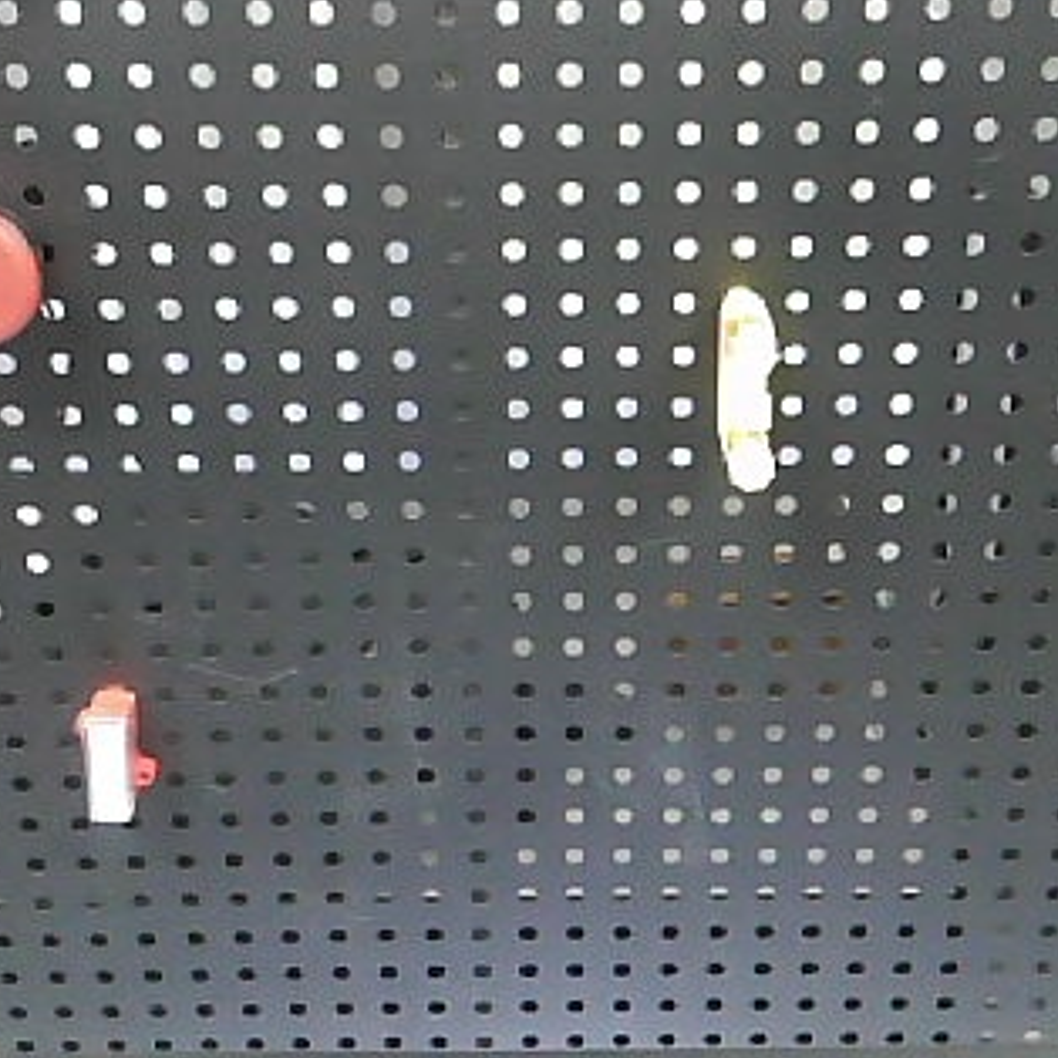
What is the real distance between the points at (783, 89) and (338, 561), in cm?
18.7
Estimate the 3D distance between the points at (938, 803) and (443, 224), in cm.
24.2
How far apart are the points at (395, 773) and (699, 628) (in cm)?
10.8
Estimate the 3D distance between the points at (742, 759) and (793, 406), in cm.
11.9
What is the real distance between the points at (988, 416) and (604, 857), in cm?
18.9
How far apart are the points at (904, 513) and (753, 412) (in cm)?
7.7
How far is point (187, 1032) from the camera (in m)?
0.576
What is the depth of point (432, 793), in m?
0.532
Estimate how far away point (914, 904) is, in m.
0.550
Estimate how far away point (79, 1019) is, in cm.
57.4
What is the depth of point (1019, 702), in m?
0.517
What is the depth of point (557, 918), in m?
0.551
